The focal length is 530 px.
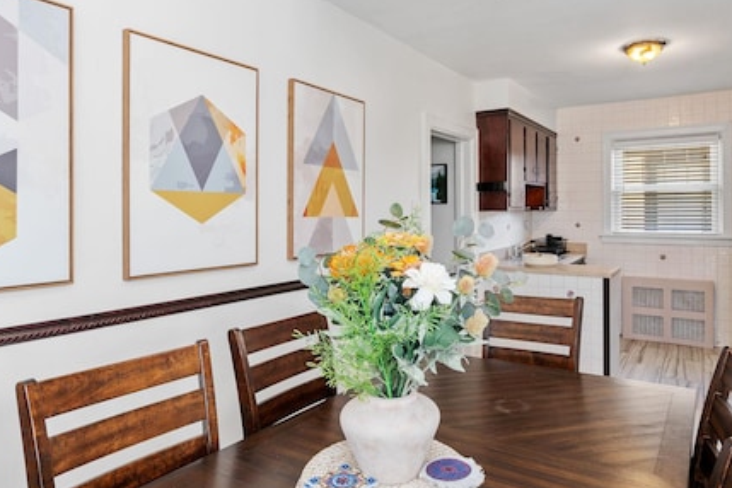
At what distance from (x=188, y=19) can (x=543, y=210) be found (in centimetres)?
417

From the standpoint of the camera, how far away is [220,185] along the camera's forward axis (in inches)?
90.9

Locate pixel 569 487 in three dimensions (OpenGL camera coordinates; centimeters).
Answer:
(44, -53, -115)

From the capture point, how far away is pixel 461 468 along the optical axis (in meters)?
1.12

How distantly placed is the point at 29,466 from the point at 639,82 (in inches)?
192

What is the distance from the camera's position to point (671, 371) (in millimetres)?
4351

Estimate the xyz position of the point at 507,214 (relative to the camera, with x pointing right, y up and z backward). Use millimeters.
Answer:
(1358, 287, -4971)

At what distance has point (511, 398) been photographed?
171 centimetres

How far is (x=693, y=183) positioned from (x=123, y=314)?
207 inches

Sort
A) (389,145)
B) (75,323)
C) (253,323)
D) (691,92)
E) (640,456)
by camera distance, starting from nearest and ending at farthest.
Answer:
(640,456)
(75,323)
(253,323)
(389,145)
(691,92)

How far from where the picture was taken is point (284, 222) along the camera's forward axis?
8.69 ft

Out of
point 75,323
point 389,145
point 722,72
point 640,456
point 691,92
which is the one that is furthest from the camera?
point 691,92

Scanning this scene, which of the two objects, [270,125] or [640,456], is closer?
[640,456]

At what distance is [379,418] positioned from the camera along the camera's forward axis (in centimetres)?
107

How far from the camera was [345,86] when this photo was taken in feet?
9.89

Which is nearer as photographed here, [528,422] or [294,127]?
[528,422]

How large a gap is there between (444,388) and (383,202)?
67.7 inches

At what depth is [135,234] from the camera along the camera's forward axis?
79.7 inches

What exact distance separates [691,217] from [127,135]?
5208mm

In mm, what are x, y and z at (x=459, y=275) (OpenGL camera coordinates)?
(203, -66, -1130)

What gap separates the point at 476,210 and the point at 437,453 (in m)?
3.44

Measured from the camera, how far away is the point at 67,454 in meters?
1.22

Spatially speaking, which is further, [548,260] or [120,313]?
[548,260]
